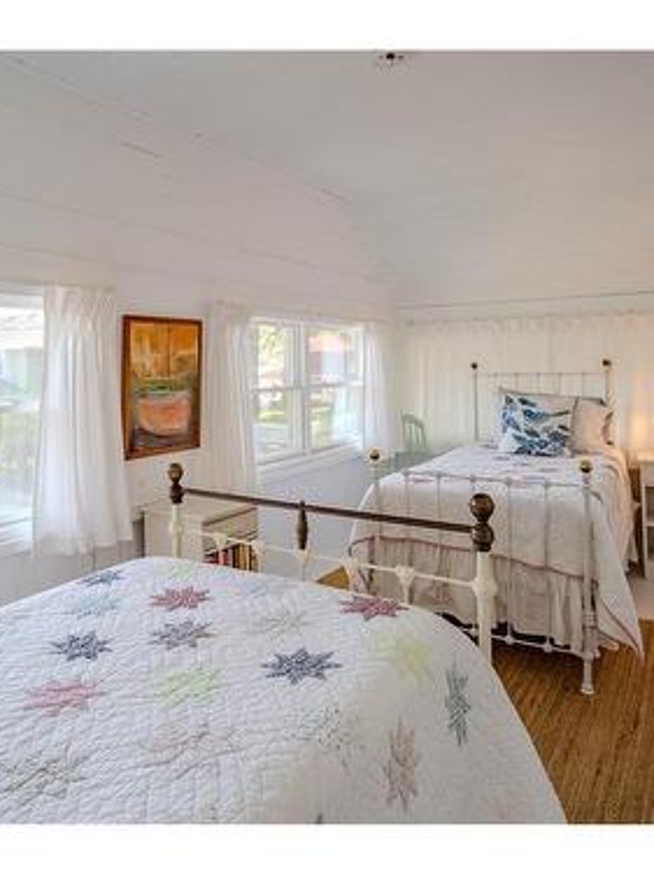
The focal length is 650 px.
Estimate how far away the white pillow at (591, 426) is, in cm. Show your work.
Edge pixels: (591, 398), (591, 454)
Real size: about 35.5 cm
Size in pixels = 454 - 398 = 56 px
Depth = focal length * real size / size in pixels = 650 * 35.5 / 56 = 412.1 cm
